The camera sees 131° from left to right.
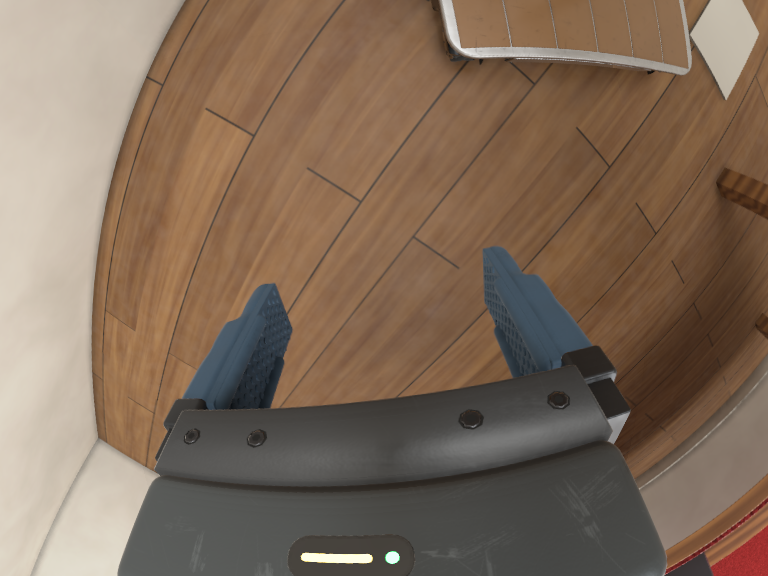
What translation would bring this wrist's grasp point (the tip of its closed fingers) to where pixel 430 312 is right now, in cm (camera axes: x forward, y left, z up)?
(70.1, -12.1, -6.1)

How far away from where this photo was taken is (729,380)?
3.668 feet

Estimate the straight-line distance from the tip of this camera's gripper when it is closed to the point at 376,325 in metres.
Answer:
0.728

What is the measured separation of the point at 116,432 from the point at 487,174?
6.493 ft

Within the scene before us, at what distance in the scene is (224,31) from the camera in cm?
51.0

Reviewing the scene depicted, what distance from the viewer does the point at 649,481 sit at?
1445 millimetres

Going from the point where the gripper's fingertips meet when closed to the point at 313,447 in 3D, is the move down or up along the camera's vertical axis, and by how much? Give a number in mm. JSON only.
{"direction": "down", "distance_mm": 29}

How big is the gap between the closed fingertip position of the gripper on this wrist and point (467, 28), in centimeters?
51.8

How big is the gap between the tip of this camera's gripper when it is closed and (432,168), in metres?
0.591

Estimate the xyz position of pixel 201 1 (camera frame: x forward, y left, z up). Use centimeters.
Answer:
(46.5, 39.8, 62.5)

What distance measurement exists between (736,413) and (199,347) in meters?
2.816

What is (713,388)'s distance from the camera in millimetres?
1130

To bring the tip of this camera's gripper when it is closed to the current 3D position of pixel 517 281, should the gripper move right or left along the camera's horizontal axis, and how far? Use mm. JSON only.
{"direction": "right", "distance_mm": 48}

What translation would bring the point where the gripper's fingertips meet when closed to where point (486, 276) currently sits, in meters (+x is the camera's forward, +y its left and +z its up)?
(-0.014, -0.045, 0.007)

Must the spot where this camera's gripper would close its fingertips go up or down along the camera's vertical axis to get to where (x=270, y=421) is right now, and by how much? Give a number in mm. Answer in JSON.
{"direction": "down", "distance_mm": 27}

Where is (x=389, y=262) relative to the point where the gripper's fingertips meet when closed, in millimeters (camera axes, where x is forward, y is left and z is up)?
(632, -14, 61)

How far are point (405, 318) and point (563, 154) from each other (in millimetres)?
563

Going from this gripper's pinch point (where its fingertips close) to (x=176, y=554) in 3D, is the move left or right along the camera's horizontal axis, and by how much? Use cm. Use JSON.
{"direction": "left", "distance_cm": 3.5}

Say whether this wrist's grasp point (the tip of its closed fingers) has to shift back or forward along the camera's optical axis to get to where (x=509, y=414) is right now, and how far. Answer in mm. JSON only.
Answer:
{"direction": "back", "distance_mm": 97}

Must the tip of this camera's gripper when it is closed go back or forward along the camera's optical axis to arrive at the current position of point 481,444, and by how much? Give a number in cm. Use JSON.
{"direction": "back", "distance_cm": 10.1}
